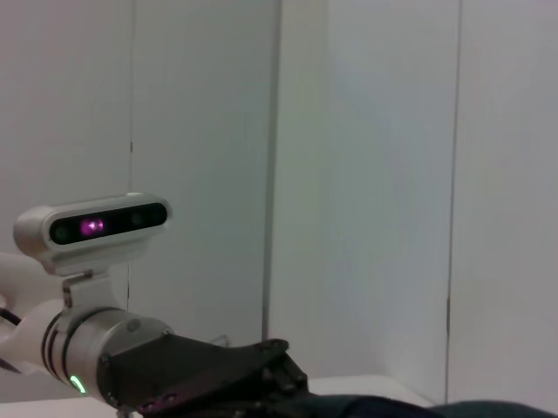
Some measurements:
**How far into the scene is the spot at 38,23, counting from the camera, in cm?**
Looks like 131.2 cm.

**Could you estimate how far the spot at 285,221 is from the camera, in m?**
Estimated at 1.360 m.

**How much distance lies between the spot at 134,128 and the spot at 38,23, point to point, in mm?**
Just about 335 mm.

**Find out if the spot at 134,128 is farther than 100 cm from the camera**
yes

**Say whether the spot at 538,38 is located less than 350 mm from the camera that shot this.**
no

